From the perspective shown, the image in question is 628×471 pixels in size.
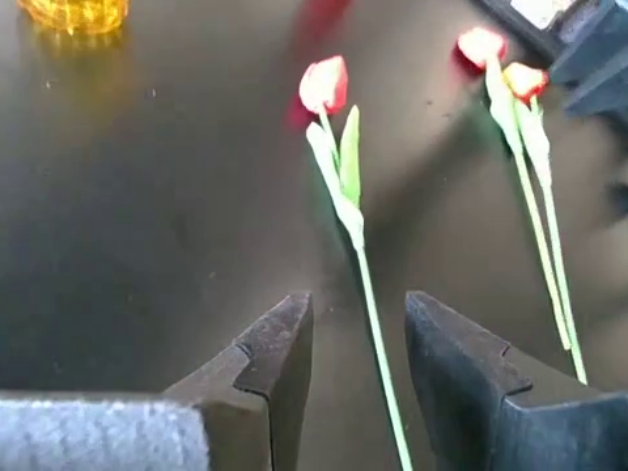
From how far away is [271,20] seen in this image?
0.358m

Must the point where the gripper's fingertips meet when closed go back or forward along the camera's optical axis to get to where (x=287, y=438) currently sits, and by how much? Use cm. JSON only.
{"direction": "back", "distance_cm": 3.7}

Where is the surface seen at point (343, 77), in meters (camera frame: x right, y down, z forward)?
(0.023, -0.123, 0.330)

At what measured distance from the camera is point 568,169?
0.417 metres

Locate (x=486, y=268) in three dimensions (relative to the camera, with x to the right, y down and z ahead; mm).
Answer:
(134, 26, 326)

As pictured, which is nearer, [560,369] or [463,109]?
[560,369]

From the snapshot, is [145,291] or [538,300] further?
[538,300]

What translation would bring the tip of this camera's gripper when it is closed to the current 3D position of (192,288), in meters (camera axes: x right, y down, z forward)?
(-0.082, 0.010, 0.136)

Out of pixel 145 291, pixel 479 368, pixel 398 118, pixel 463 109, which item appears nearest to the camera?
pixel 479 368

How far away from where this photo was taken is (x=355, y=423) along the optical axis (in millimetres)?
244

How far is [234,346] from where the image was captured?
0.072m

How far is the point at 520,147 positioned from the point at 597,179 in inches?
4.20

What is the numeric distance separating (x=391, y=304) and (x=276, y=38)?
23.5cm

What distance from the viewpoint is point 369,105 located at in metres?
0.357

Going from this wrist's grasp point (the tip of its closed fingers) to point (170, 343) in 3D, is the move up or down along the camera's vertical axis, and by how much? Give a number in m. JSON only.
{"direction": "down", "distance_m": 0.038}

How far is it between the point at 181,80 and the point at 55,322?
180 mm

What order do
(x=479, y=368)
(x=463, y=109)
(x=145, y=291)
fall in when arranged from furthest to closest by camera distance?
(x=463, y=109)
(x=145, y=291)
(x=479, y=368)

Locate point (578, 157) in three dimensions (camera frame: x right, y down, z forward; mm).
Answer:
(276, -81, 432)

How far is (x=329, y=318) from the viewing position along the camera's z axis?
0.265 metres

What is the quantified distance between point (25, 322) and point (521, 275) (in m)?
0.334

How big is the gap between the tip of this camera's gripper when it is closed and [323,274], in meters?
0.168

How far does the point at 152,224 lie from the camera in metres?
0.252

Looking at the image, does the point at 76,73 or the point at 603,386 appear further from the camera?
the point at 603,386

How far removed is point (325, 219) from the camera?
29.5 cm

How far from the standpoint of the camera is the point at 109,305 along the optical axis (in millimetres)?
227

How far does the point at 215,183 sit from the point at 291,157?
0.060 metres

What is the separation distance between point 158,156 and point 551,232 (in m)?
0.327
